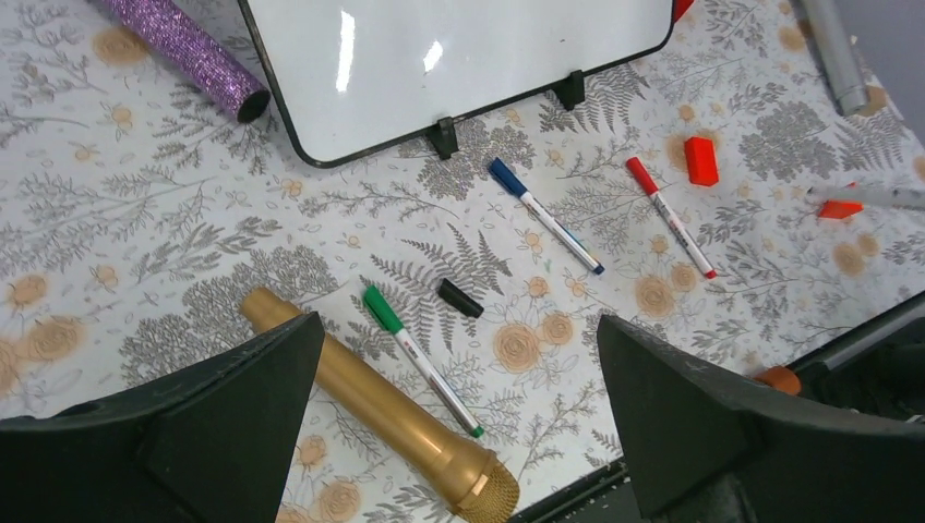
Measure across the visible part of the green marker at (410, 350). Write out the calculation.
Physical span ~ 14.0 cm
Edges: (365, 289), (475, 437)
Apparent span = sqrt((475 - 365)**2 + (437 - 289)**2) = 184 px
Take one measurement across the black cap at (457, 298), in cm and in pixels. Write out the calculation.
Physical span ~ 4.2 cm
Edges: (438, 284), (480, 316)
Apparent span = sqrt((480 - 438)**2 + (316 - 284)**2) = 53 px
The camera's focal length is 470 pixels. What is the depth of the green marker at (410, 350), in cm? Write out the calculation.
Depth = focal length * physical span / apparent span = 470 * 14.0 / 184 = 35.8 cm
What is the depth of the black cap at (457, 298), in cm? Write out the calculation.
Depth = focal length * physical span / apparent span = 470 * 4.2 / 53 = 37.2 cm
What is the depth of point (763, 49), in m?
0.588
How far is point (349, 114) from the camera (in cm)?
36.5
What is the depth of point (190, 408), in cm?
7.7
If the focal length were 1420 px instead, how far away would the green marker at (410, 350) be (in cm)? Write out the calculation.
Depth = focal length * physical span / apparent span = 1420 * 14.0 / 184 = 108.0 cm
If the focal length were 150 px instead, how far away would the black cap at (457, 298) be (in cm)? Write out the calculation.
Depth = focal length * physical span / apparent span = 150 * 4.2 / 53 = 11.9 cm
